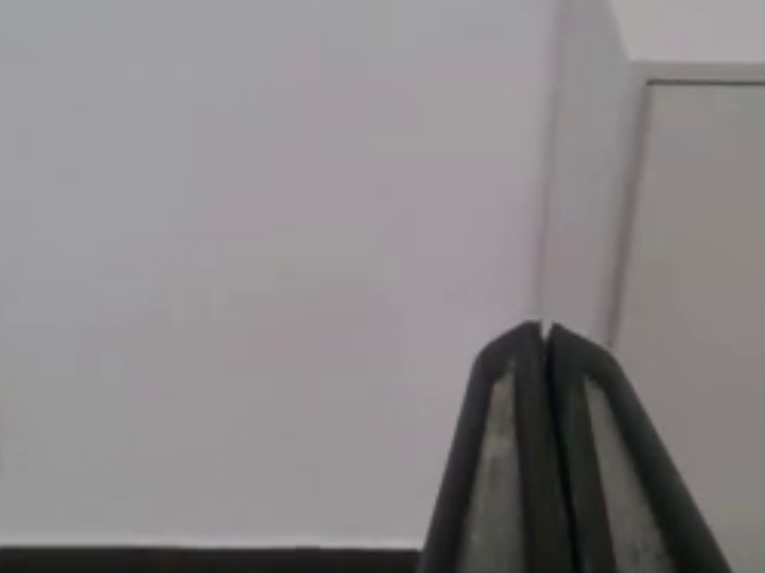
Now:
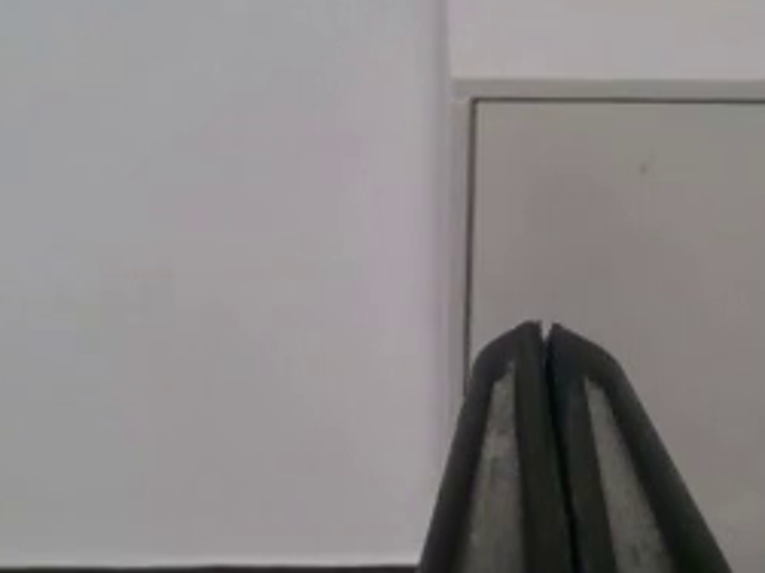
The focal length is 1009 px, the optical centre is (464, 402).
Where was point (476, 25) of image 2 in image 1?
[639, 11]
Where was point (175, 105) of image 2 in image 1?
[291, 89]
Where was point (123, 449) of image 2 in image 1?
[215, 431]
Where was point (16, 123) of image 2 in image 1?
[134, 107]
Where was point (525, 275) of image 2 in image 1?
[679, 260]
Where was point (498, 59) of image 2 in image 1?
[669, 44]
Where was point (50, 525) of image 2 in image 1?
[138, 505]
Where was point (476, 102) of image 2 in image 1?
[651, 84]
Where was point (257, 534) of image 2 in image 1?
[340, 517]
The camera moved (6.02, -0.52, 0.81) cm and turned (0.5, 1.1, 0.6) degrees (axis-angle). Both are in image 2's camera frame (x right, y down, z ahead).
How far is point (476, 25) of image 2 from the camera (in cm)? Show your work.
Same point in image 1: (639, 11)
Lens distortion: small
With the camera's turn undone = (639, 11) rotated by (-0.5, -1.1, -0.6) degrees = (615, 21)
Shift in x = 615 - 476 = 139 px
Pixels from centre = 615 - 464 = 151 px
Depth = (focal length × move right - pixels from centre × move ahead) / shift = (1009 × 6.02 - 151 × 0.81) / 139 = (6074.18 - 122.31) / 139 = 5951.87 / 139 = 42.8 cm
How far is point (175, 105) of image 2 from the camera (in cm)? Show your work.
Same point in image 1: (291, 89)
Lens distortion: small
With the camera's turn undone = (291, 89) rotated by (-0.5, -1.1, -0.6) degrees = (268, 99)
Shift in x = 268 - 175 = 93 px
Pixels from centre = 268 - 464 = -196 px
Depth = (focal length × move right - pixels from centre × move ahead) / shift = (1009 × 6.02 - (-196) × 0.81) / 93 = (6074.18 - (-158.76)) / 93 = 6232.94 / 93 = 67.0 cm
